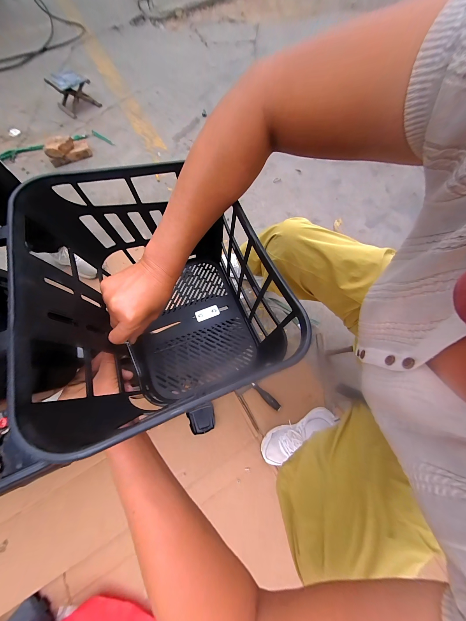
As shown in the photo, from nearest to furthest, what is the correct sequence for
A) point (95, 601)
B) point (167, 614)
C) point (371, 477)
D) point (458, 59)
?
1. point (458, 59)
2. point (167, 614)
3. point (371, 477)
4. point (95, 601)

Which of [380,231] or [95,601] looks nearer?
[95,601]

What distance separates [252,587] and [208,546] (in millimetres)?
51

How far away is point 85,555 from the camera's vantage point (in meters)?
0.635

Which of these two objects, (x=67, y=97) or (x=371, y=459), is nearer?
(x=371, y=459)

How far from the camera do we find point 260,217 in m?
1.152

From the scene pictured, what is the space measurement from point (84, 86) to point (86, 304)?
2.024m

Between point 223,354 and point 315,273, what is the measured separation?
0.897 ft

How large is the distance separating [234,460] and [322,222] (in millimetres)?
1123

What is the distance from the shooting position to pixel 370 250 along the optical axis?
47.9 centimetres

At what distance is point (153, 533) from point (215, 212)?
1.156 ft

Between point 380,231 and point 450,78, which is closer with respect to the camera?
point 450,78

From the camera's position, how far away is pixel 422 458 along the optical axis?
20.0 cm

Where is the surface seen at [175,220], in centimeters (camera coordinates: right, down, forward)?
(-7.2, -11.3, 27.0)

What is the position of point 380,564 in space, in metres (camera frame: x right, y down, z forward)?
(0.179, 0.308, 0.278)

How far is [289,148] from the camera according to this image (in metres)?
0.240

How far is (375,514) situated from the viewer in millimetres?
310

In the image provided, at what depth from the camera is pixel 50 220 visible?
27.1 centimetres

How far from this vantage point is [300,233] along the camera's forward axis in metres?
0.460

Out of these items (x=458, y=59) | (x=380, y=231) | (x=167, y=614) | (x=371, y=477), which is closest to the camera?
(x=458, y=59)

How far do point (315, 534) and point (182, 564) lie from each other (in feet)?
0.660

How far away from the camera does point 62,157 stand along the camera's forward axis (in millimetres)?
1204

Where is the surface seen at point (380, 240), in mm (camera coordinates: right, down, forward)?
(686, -330, 1026)
